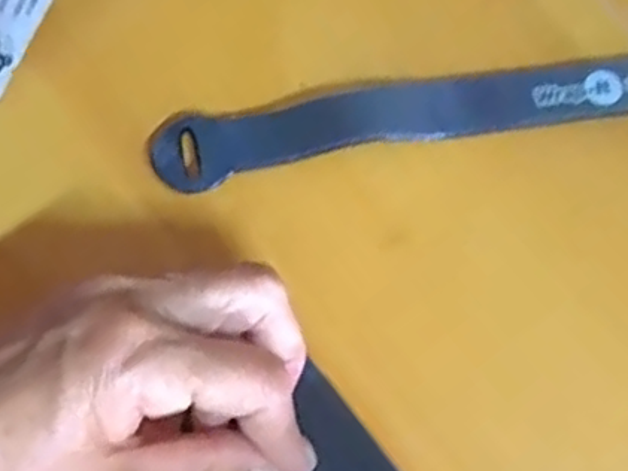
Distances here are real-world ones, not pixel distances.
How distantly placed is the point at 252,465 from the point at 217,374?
0.047 metres

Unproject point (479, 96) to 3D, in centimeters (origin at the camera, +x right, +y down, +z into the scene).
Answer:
(5.8, -4.9, 29.5)

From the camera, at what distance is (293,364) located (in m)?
0.262

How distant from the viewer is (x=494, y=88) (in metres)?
0.296

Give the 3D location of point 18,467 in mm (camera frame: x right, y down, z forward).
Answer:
(-73, 58, 210)

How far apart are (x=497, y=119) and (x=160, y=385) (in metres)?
0.152

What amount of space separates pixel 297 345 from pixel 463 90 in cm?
10.8

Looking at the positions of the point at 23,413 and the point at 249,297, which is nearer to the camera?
the point at 23,413

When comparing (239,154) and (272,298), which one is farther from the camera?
(239,154)

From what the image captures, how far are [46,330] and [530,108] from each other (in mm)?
178

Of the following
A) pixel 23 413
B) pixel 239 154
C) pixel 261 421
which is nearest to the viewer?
pixel 23 413

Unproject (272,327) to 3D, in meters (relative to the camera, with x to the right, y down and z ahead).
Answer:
(-0.013, 0.028, 0.254)

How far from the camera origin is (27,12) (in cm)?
30.6

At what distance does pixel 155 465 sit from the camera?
240 mm

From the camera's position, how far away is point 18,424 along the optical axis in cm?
20.9

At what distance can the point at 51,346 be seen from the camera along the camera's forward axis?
216 millimetres

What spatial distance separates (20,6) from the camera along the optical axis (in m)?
0.306

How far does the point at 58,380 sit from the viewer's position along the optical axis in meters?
0.211

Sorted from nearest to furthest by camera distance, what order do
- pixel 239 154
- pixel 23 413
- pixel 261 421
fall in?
pixel 23 413 → pixel 261 421 → pixel 239 154

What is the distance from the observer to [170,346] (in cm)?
22.0

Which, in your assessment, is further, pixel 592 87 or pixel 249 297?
pixel 592 87

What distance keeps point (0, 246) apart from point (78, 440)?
0.332 ft
